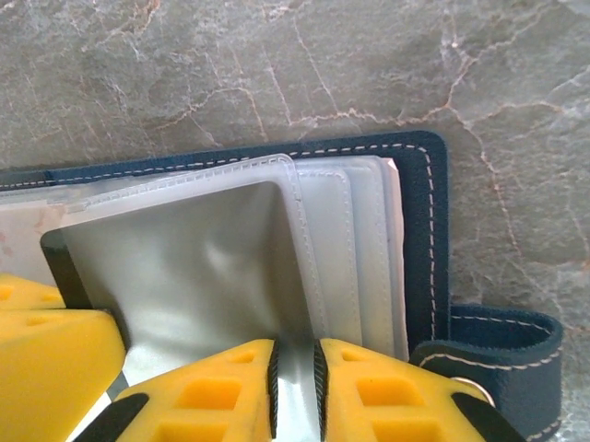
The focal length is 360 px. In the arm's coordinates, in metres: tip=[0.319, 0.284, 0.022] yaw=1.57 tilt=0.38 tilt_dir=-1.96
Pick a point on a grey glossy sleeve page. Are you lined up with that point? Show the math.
Grey glossy sleeve page: pixel (184, 277)
Where the gripper would land: (300, 353)
Gap right in the image ~ -0.031 m
Gap up in the image ~ 0.018 m
Image right, in the arm's axes = (cos(yaw), sin(yaw)) = (cos(1.57), sin(1.57)) = (0.001, 1.000)
Image up, in the arm's axes = (-sin(yaw), cos(yaw)) = (-1.000, 0.001)
Move = gap right * image right + gap up * image up = -0.031 * (0.001, 1.000) + 0.018 * (-1.000, 0.001) = (-0.018, -0.031) m
Goal = tip + move = (0.319, 0.284) + (-0.018, -0.031) = (0.301, 0.253) m
Distance to move = sqrt((-0.018)**2 + (-0.031)**2) = 0.036 m
Lined up (within 0.02 m)? 0.036 >= 0.02, so no
